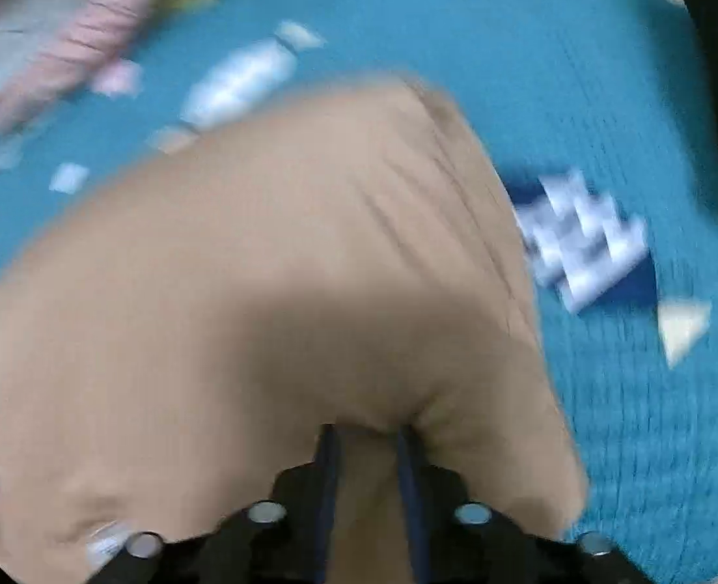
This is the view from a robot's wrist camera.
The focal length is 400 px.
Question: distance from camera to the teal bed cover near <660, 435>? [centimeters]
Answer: 11.7 centimeters

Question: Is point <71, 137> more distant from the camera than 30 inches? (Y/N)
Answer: N

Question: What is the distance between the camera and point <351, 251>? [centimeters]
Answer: 12.6 centimeters

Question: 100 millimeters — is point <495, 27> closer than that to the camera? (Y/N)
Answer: N

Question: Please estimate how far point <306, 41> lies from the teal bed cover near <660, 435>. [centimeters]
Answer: 32.7 centimeters

